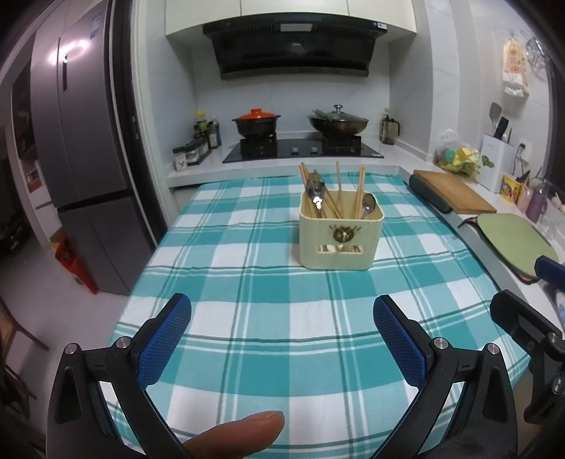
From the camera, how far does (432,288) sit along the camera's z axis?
359 mm

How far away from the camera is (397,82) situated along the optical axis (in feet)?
3.06

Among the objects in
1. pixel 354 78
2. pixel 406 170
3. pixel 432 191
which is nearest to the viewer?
pixel 432 191

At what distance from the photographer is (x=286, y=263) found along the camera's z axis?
0.46m

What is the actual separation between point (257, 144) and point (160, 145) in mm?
469

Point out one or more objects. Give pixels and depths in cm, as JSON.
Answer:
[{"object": "checked teal cloth", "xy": [247, 282], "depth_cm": 41.9}, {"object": "cream ribbed plastic box", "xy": [341, 237], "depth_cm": 38.0}]

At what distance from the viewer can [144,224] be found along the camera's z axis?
0.90 metres

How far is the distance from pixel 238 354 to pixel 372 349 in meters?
0.21

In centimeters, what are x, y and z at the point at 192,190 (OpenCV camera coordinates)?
(-38.3, -19.1, 88.8)

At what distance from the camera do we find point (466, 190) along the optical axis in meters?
0.56

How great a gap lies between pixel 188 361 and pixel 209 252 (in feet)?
0.89

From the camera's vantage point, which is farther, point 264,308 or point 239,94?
point 239,94

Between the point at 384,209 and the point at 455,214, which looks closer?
the point at 455,214

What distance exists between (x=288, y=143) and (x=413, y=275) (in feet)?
3.16

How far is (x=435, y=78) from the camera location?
61.8cm

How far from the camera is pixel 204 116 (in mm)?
1127

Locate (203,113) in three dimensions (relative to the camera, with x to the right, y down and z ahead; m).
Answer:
(-0.457, -0.712, 1.088)

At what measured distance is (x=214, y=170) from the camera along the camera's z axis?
2.794ft
